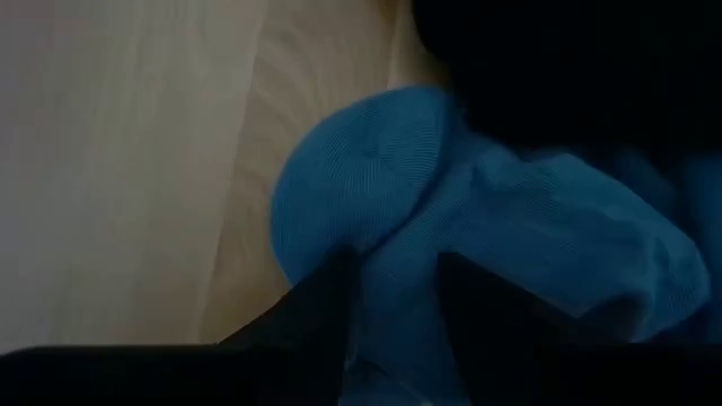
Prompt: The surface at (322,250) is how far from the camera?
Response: I'd say 0.095 m.

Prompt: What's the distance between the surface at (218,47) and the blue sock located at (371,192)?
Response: Roughly 0.062 m.

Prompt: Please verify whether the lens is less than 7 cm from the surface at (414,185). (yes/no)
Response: No

